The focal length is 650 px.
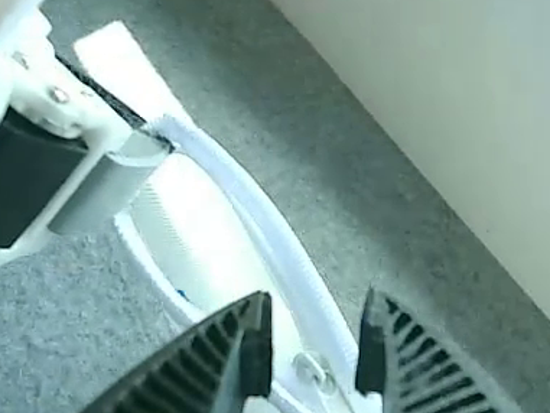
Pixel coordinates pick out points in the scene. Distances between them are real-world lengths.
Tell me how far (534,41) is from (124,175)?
1.260ft

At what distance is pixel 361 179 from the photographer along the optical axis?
53.1 cm

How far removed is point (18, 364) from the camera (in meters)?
0.34

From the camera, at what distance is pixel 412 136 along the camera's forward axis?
0.57m

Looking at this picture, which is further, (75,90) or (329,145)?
(329,145)

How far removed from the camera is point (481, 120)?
50.8cm

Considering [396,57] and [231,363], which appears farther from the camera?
[396,57]

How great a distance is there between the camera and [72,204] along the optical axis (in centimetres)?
15.7

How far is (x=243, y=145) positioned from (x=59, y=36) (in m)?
0.16

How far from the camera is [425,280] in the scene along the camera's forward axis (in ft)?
1.59

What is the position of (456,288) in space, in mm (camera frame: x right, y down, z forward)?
(139, 62, 490)

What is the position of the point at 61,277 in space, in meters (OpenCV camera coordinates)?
(-0.121, 0.041, 0.383)

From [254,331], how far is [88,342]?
0.883 feet

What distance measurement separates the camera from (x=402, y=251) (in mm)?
494

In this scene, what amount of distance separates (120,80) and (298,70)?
0.560 feet

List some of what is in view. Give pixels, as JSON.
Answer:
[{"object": "zip", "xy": [272, 250]}]

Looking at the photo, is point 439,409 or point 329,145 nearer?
point 439,409

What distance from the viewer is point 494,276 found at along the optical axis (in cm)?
51.4
